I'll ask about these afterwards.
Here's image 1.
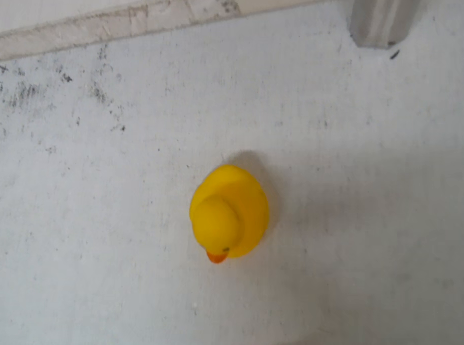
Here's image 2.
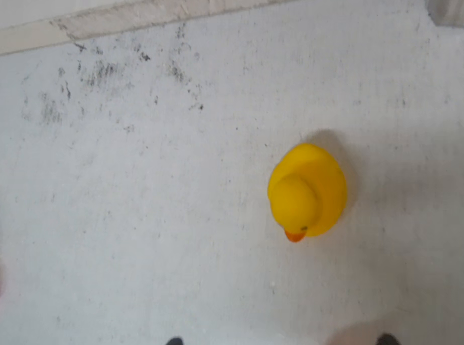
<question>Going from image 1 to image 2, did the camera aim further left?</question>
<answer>yes</answer>
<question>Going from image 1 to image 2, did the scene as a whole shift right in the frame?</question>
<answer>yes</answer>
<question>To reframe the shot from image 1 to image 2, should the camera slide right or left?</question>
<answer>left</answer>
